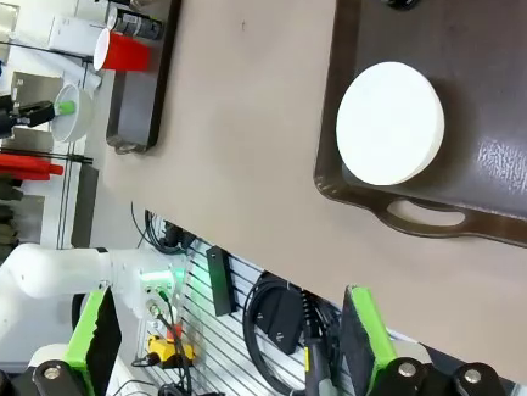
Based on the photo, the length of the red cup at (119,53) is estimated at thirteen centimetres.
Side to side, the width of the red cup at (119,53) is about eight centimetres.
When the tray at (495,46) and the red cup at (119,53) are compared by camera distance, the farther is the red cup.
The real-world distance between the red cup at (119,53) and the tray at (495,46) is approximately eighty centimetres.
